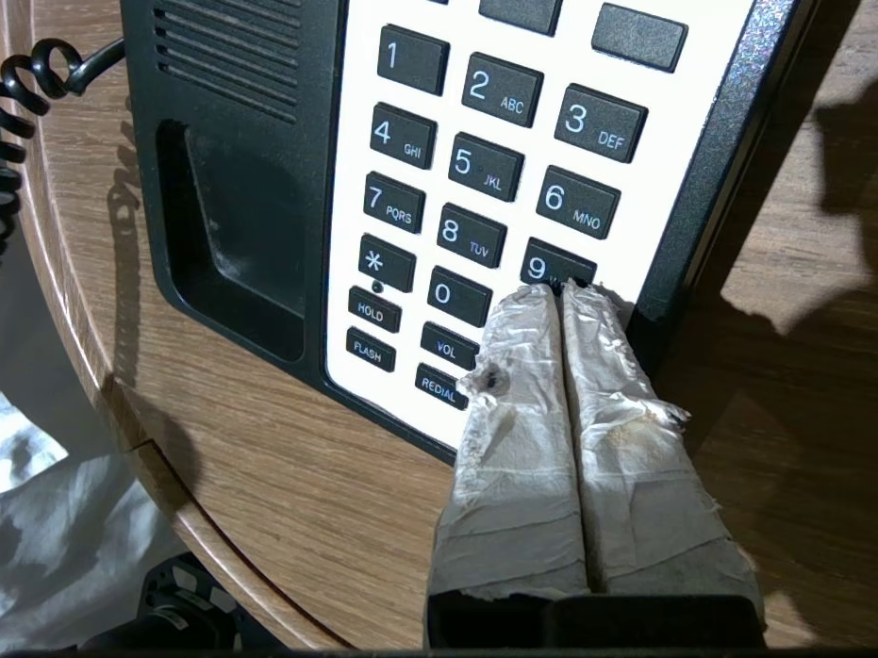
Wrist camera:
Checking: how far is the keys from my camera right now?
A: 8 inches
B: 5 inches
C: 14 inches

B

